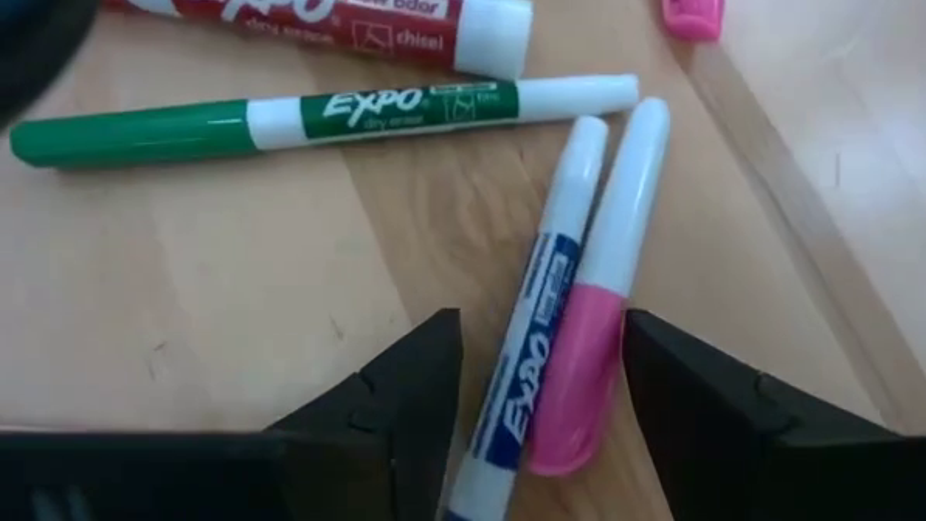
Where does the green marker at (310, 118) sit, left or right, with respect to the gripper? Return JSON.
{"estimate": "left"}
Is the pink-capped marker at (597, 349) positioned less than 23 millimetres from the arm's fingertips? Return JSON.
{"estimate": true}
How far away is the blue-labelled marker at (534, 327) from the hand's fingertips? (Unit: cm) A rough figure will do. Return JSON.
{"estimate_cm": 1}
